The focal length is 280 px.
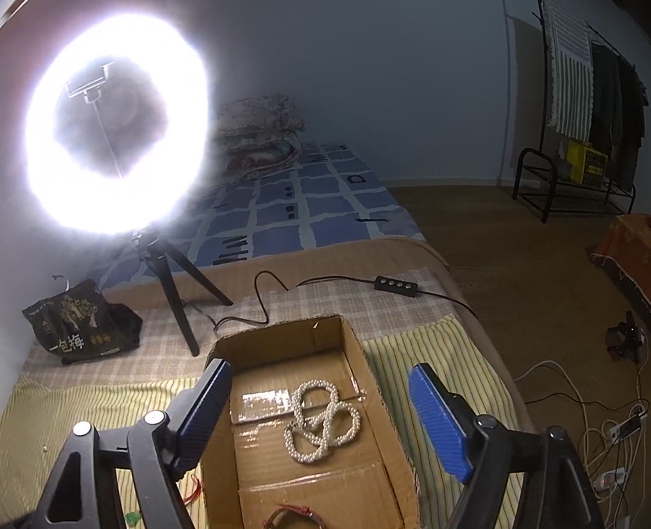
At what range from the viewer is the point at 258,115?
0.876 metres

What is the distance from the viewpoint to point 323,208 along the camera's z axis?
0.751 meters

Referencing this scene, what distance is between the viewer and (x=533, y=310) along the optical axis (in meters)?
0.784

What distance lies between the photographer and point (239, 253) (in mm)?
605

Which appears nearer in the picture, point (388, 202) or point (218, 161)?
point (388, 202)

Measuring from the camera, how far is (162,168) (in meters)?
0.259

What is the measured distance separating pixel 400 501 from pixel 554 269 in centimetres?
124.5

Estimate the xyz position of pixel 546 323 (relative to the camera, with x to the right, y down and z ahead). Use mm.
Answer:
(784, 185, 729)

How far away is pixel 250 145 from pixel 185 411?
104.5 centimetres

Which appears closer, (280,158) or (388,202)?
(388,202)

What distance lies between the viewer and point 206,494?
15.9 centimetres

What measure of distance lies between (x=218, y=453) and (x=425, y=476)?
214mm

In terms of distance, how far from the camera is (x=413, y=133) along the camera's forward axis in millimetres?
1497

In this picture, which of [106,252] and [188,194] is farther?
[188,194]

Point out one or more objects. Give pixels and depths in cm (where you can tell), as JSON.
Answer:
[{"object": "ring light", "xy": [113, 128]}, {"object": "box", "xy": [221, 470], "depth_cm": 20.3}, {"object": "pearl necklace", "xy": [322, 422]}]

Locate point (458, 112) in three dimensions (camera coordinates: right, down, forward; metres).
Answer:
(0.839, -0.976, 1.407)

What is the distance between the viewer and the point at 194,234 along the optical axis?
71.3cm

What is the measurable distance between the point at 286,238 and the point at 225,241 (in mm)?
162
